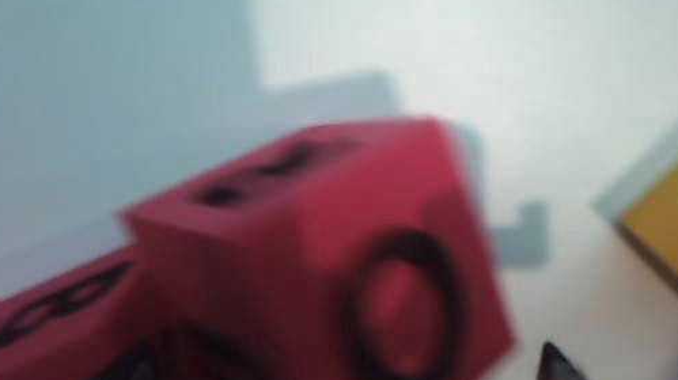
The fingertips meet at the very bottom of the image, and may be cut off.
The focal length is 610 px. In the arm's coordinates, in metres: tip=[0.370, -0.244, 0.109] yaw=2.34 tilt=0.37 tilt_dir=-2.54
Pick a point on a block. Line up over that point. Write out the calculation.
Block: pixel (326, 259)
Where the gripper would land: (345, 363)
Offset right in the image ≈ -0.003 m
Offset up in the image ≈ 0.016 m
Image right, in the arm's axes = (cos(yaw), sin(yaw)) = (cos(2.34), sin(2.34)) = (-0.696, 0.718)
Image up, in the arm's axes = (-sin(yaw), cos(yaw)) = (-0.718, -0.696)
Move = offset right × image right + offset up × image up = -0.003 × (-0.696, 0.718) + 0.016 × (-0.718, -0.696) = (-0.009, -0.013) m
Target = tip + move = (0.370, -0.244) + (-0.009, -0.013) = (0.361, -0.257) m
Distance to move = √((-0.009)² + (-0.013)²) = 0.016 m
Lined up to begin with (within 0.02 m)? 0.016 < 0.02, so yes
